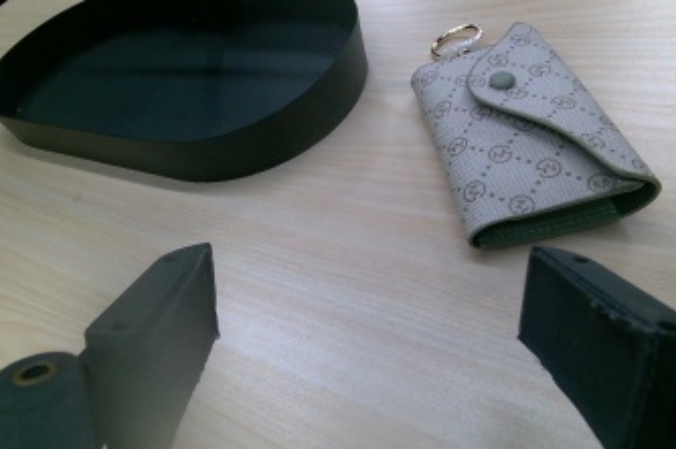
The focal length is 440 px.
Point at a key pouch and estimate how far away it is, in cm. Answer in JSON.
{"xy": [551, 176], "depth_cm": 15.7}
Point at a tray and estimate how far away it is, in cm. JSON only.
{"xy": [179, 90], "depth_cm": 29.4}
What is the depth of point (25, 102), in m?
0.34
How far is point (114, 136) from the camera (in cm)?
23.2
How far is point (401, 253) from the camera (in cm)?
17.8
